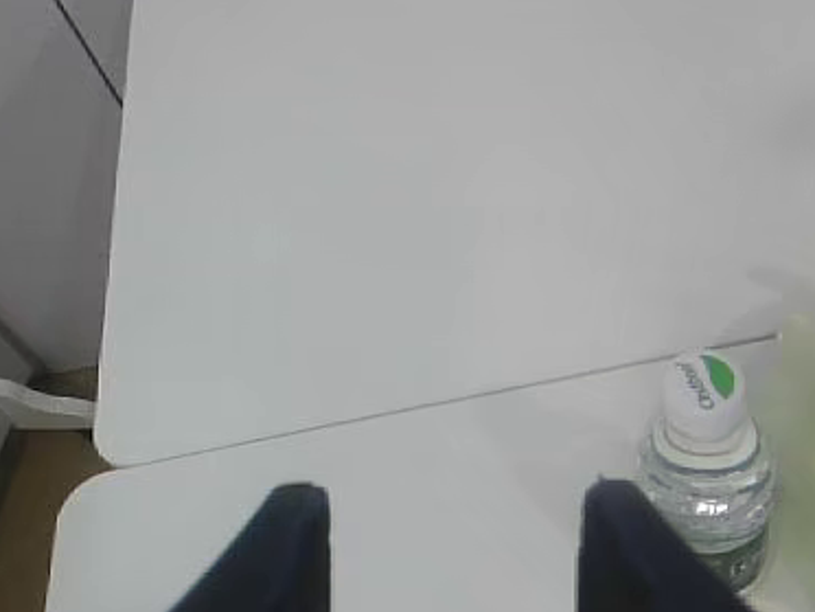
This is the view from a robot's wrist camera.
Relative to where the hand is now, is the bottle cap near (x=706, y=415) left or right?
In the photo, the bottle cap near (x=706, y=415) is found to the right of the gripper.
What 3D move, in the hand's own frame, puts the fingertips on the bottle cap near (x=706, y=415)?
The fingertips will meet the bottle cap near (x=706, y=415) after a gripper-frame move of 100 mm to the right, 123 mm down and 264 mm forward.
